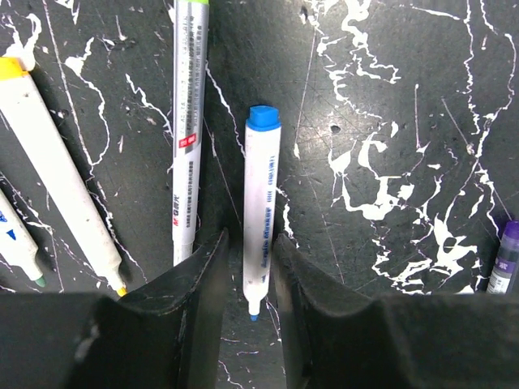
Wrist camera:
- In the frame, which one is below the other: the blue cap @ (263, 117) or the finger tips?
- the finger tips
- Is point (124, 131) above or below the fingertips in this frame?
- above
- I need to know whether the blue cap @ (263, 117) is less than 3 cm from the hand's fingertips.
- no
